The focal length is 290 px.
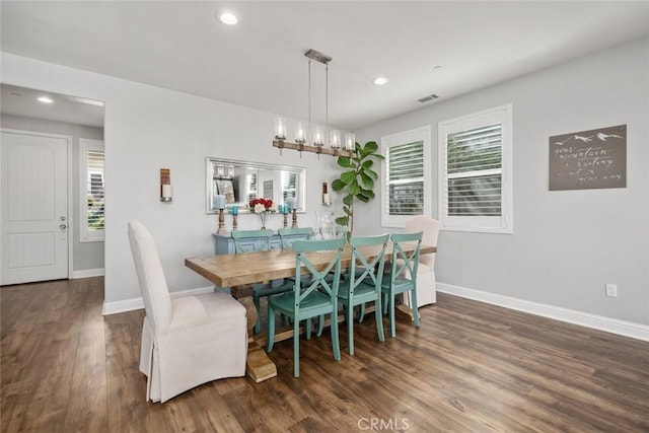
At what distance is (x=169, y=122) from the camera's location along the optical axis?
3844mm

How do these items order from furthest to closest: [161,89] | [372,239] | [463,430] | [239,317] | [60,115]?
[60,115], [161,89], [372,239], [239,317], [463,430]

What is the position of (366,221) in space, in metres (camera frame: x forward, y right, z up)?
(5.61, 0.81, -0.10)

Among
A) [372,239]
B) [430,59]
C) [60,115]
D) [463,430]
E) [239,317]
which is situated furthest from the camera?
[60,115]

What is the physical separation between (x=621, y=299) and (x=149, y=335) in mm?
4158

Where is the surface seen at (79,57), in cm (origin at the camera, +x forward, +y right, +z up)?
(299, -251, 163)

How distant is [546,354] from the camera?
2438 millimetres

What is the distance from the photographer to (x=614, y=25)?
2525 millimetres

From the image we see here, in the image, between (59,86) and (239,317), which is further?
(59,86)

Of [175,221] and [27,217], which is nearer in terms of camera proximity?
[175,221]

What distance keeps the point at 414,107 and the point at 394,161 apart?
92cm

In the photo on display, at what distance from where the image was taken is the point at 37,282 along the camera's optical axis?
4.79 metres

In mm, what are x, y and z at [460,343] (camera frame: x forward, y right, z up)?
(2650, 1240, -1153)

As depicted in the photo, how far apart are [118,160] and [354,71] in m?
2.99

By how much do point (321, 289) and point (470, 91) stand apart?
3.30 meters

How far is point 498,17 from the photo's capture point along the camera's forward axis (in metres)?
2.40

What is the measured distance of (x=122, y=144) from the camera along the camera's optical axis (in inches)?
139

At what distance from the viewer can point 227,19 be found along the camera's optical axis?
2.40 meters

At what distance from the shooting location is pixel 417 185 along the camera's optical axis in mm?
4707

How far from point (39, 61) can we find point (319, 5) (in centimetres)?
305

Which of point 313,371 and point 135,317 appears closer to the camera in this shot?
point 313,371

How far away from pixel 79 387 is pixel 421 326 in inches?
114

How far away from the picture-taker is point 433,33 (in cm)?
262
